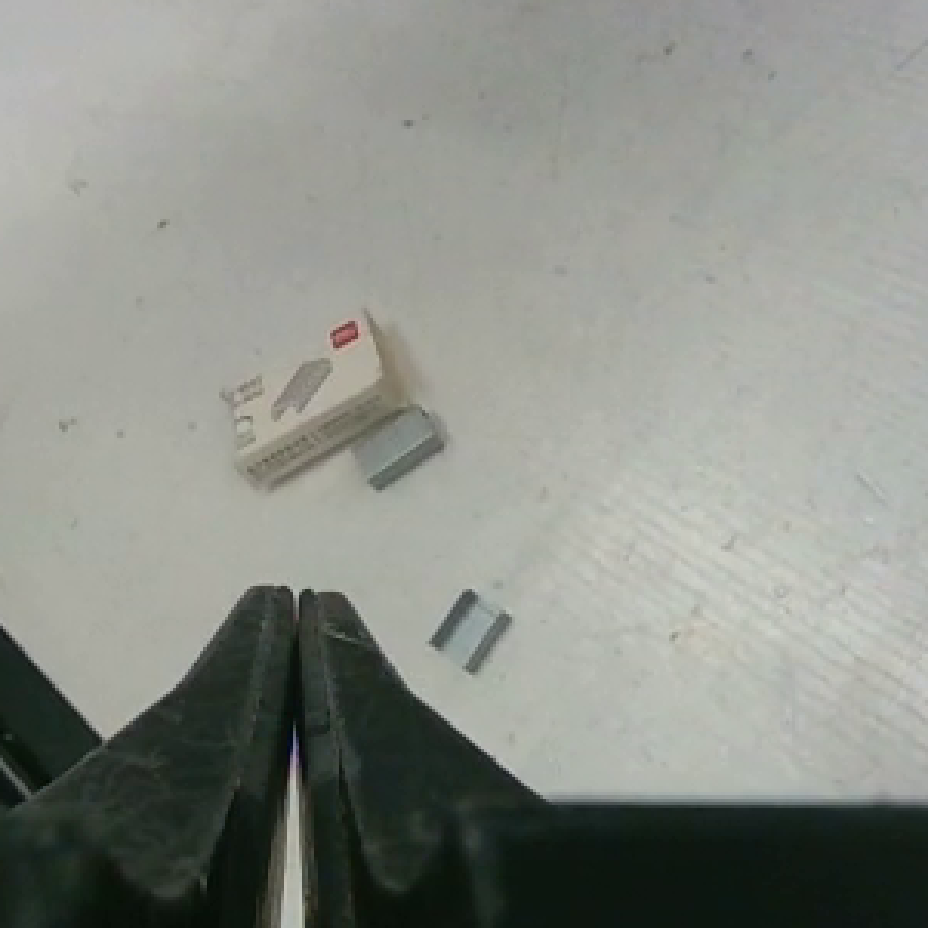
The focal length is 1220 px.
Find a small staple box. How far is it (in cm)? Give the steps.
Position in the image: (300, 411)
Edge pixels: (234, 450), (384, 357)
Apparent size = √((384 - 234)² + (450 - 357)²) = 176 px
Real size ≈ 5.2 cm
Distance from the camera = focal length · real size / apparent size = 1220 · 5.2 / 176 = 36.0 cm
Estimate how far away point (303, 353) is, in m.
0.362
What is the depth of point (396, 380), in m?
0.352
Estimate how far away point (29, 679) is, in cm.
39.1
